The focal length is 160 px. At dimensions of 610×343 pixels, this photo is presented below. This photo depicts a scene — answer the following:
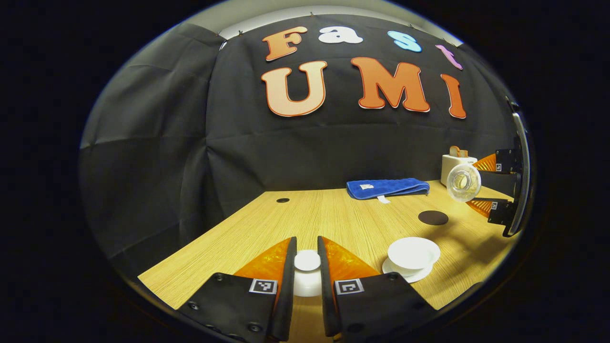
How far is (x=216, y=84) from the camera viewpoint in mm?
591

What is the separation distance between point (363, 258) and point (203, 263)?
336 mm

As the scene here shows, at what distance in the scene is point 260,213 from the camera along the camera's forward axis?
53.1cm

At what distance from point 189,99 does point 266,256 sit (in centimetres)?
80.6

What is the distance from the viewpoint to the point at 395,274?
59 millimetres

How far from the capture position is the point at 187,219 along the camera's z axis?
50.0 cm

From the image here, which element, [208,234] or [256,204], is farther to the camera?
[256,204]

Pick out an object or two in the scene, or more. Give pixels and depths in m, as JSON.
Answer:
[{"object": "uncovered teacup", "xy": [412, 254], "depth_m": 0.159}, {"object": "teacup lid", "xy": [307, 260], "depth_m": 0.101}]

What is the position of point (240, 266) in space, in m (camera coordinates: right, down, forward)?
(-0.127, 0.206, 0.230)

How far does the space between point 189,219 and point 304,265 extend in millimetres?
685

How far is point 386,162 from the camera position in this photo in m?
0.653

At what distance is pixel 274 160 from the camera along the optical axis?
73.9 cm

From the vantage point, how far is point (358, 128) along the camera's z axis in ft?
2.056

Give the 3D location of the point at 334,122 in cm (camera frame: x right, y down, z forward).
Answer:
(13.2, -26.3, 63.7)

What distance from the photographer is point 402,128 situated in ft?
1.888

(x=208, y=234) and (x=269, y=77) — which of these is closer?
(x=208, y=234)

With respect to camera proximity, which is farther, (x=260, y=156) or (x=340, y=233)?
(x=260, y=156)

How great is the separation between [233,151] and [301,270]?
74.9cm
